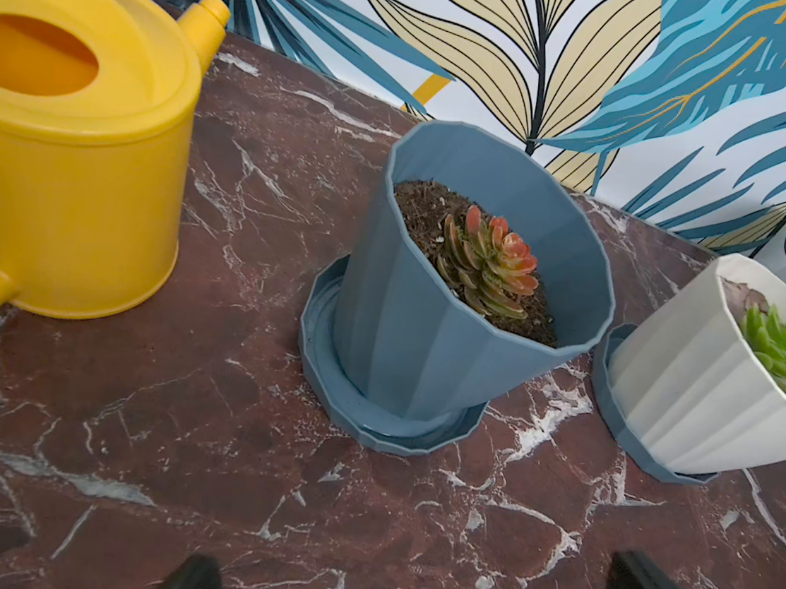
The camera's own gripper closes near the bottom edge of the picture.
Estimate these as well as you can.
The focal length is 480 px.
Up/down (gripper camera) from the tool axis to the yellow watering can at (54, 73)	Up
remaining TCP advance to the succulent at (482, 262)	17 cm
forward reach from the fingertips to the yellow watering can	14 cm
